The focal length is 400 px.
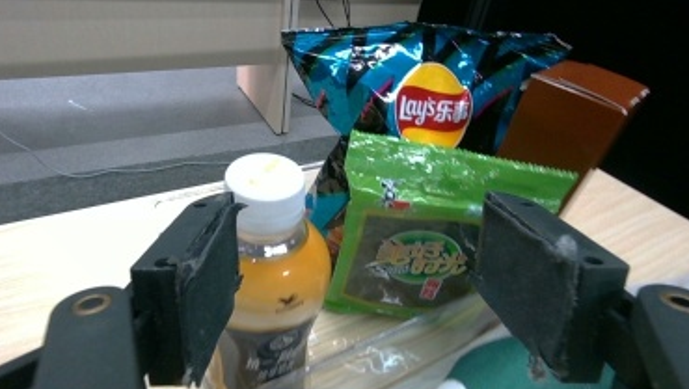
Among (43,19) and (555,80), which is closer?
(555,80)

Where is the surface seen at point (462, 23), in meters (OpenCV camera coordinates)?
(0.380, -0.554, 1.310)

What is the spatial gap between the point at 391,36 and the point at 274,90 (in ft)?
4.951

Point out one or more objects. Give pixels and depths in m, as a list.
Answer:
- brown carton (572, 107): 0.211 m
- orange drink bottle (270, 278): 0.151 m
- blue crisp bag (418, 79): 0.242 m
- green snack packet (440, 233): 0.236 m

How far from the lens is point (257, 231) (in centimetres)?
14.5

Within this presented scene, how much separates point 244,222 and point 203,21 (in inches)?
55.48

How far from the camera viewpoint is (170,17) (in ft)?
4.188

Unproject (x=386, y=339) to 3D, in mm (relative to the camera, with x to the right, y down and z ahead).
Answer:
(30, 105, 296)

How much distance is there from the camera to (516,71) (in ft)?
0.846

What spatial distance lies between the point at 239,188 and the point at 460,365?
0.149 metres

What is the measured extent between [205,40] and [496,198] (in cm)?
148.9

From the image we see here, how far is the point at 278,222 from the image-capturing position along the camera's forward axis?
14.5 cm

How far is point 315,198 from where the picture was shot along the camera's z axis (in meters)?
0.301

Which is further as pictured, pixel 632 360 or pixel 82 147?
pixel 82 147

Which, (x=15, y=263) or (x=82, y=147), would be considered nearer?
(x=15, y=263)

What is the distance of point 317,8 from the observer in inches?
57.90

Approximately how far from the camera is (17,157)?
4.542 feet

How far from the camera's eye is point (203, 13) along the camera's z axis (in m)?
1.322
